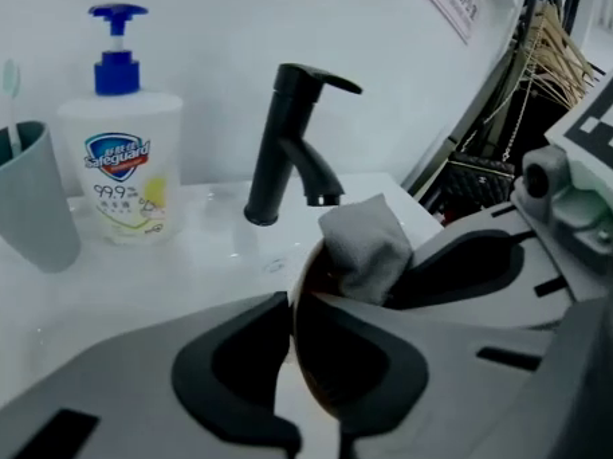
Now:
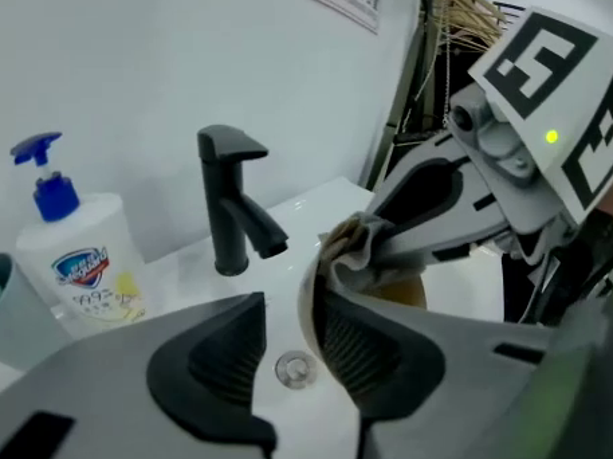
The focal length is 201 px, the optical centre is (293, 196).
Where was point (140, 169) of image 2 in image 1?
[203, 91]
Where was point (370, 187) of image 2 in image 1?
[413, 192]
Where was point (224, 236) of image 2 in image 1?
[266, 183]
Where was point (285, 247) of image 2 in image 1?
[337, 201]
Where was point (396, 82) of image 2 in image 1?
[470, 99]
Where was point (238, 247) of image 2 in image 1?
[274, 200]
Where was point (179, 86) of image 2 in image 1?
[267, 23]
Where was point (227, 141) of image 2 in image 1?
[320, 70]
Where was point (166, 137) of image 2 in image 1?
[240, 69]
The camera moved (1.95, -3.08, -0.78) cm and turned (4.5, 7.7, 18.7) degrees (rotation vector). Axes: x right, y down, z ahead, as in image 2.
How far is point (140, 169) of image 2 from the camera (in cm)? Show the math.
Same point in image 1: (203, 91)
Lens distortion: too large to triangulate
Estimated depth: about 20.9 cm
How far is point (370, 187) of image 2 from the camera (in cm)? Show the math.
Same point in image 1: (413, 192)
Lens distortion: too large to triangulate
Estimated depth: about 64.3 cm
